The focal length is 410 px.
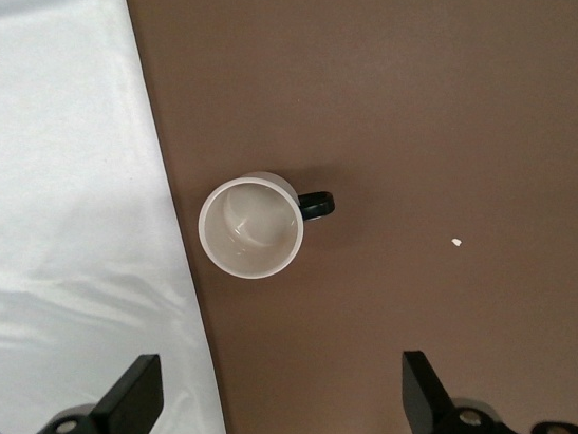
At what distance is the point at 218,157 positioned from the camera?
0.45m

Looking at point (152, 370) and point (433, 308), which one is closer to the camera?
point (152, 370)

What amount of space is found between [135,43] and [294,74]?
16.6 centimetres

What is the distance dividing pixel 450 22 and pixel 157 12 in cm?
29.9

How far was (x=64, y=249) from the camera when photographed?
18.82 inches

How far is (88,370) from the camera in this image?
1.678ft

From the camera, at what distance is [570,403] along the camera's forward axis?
48.9cm

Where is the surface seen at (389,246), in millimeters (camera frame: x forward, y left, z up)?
(458, -114, -33)

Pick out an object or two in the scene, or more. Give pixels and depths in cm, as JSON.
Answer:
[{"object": "pale crumb", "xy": [455, 243], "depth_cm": 45.3}, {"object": "white mug", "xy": [252, 223], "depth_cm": 46.1}, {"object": "cloth", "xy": [66, 196], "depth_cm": 46.4}]

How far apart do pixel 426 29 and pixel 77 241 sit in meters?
0.44

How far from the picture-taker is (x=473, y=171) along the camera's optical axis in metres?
0.43

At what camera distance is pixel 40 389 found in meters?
0.52

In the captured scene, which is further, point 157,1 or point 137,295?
point 137,295

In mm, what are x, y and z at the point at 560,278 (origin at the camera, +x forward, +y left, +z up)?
(454, -314, -71)

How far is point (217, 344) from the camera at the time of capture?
49.8cm

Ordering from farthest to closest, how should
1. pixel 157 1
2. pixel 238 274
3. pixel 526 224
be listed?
1. pixel 526 224
2. pixel 157 1
3. pixel 238 274

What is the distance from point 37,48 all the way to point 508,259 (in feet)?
1.83

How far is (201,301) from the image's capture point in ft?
1.60
